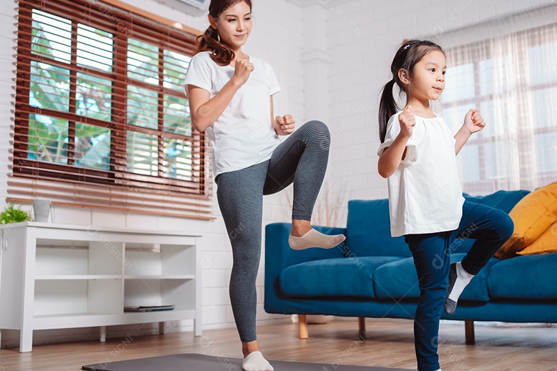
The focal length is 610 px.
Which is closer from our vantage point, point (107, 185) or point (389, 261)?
point (389, 261)

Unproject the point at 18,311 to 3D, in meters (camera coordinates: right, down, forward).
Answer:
(-1.37, 0.66, 3.21)

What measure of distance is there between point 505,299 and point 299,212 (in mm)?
1340

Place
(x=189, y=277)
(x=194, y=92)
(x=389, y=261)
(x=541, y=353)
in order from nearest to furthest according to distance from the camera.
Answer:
(x=194, y=92), (x=541, y=353), (x=389, y=261), (x=189, y=277)

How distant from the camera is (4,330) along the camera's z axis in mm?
3438

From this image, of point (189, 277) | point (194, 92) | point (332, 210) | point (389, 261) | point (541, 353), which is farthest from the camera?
point (332, 210)

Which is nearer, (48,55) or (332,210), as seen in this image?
(48,55)

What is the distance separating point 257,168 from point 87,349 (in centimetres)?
172

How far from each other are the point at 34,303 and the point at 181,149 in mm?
1590

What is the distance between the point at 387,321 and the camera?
4.76 metres

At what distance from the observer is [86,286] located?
3.88 meters

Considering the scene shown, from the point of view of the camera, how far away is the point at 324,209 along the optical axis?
5.50 metres

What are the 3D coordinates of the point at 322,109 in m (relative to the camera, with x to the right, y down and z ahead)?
(0.43, -0.74, 5.86)

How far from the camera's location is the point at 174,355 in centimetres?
277

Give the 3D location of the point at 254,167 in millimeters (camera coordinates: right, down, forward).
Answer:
(-89, -65, 2227)

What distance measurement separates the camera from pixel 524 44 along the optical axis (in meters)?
4.81

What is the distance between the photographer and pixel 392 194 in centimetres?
193

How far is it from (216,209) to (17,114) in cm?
172

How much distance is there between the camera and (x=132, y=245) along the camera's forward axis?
4.13 metres

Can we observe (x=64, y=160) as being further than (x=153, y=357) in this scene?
Yes

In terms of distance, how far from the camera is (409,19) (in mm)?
5474

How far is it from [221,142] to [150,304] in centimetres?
223

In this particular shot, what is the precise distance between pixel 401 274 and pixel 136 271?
1.89m
